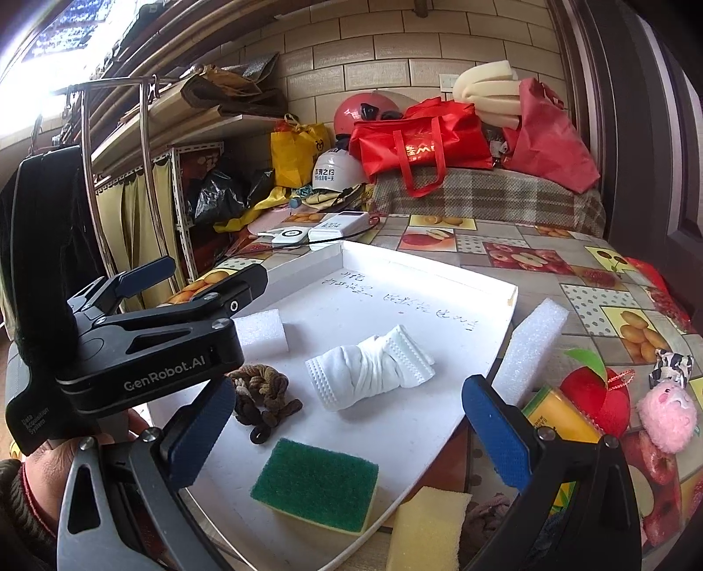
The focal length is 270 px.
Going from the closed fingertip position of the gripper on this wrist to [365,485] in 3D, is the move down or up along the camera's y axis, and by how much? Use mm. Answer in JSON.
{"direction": "down", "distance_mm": 54}

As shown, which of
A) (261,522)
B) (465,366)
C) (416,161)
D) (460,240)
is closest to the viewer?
(261,522)

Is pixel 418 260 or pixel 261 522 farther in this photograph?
pixel 418 260

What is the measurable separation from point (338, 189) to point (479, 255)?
1.977 ft

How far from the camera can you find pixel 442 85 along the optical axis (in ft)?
2.536

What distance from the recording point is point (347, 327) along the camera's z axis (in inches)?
10.59

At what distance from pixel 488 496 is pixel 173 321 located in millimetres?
192

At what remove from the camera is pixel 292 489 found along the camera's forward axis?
0.350 feet

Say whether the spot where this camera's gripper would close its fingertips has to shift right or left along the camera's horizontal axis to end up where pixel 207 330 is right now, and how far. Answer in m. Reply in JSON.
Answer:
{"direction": "left", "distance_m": 0.052}

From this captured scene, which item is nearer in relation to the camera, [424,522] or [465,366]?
[424,522]

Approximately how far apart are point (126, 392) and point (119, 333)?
0.031m

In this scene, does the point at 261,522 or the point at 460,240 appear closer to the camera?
the point at 261,522

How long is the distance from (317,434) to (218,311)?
10.8 cm

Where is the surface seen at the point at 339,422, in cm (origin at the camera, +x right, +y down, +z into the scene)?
(-0.6, 8.6, 17.3)

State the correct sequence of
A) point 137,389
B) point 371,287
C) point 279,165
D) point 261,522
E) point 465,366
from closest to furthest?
point 137,389, point 261,522, point 465,366, point 371,287, point 279,165

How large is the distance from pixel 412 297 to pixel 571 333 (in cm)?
19.9

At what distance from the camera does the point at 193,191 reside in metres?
0.919

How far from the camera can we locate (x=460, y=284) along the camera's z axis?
28.2cm

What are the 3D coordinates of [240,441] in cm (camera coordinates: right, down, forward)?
(-7.5, 10.0, 15.8)

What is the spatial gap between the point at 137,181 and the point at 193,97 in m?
0.659

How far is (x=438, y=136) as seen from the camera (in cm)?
60.1

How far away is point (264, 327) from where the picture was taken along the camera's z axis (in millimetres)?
245

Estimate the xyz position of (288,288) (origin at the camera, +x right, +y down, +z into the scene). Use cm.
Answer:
(-7.5, -1.1, 33.4)

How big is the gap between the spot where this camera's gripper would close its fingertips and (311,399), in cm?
8.0

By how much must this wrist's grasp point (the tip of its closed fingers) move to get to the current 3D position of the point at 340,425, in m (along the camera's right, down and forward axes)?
(-0.007, 0.051, 0.041)

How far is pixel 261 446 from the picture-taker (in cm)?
15.5

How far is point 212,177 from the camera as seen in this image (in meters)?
0.917
